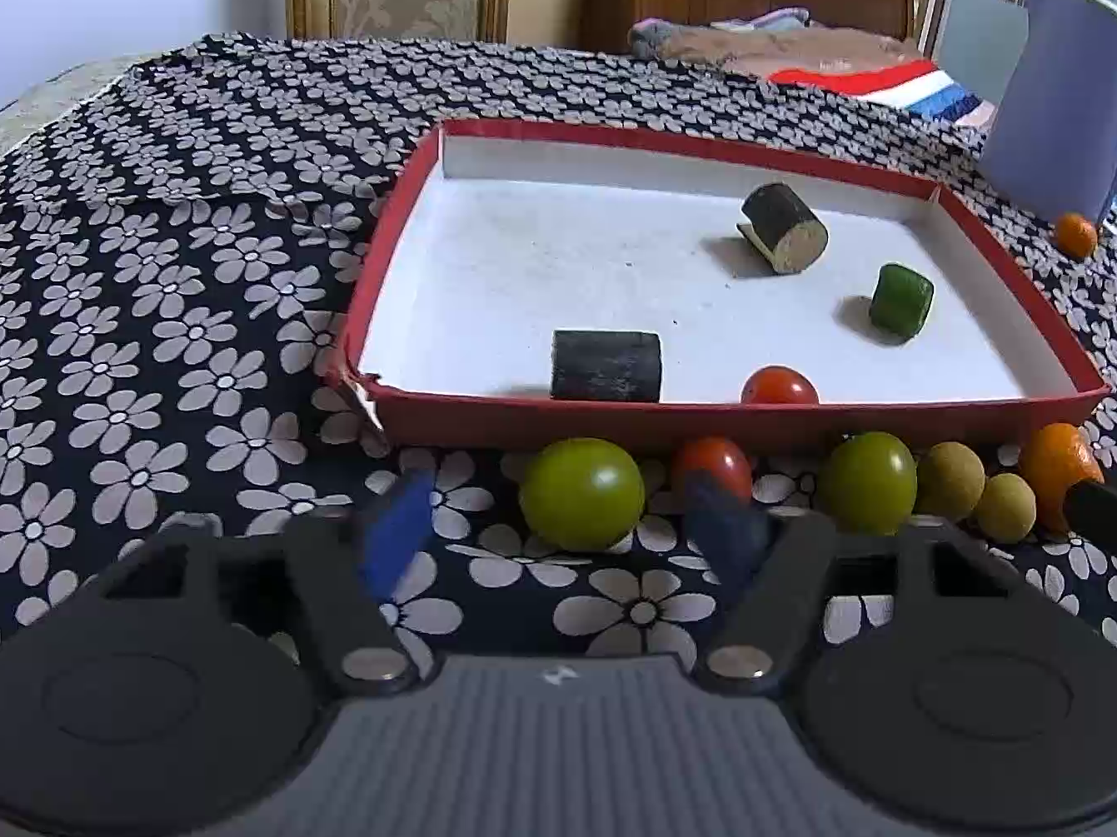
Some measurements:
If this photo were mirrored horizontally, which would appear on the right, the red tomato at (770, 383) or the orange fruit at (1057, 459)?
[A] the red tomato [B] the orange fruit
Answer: A
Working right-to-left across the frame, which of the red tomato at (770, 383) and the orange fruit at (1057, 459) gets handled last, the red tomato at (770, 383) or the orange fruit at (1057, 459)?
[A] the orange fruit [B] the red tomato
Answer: B
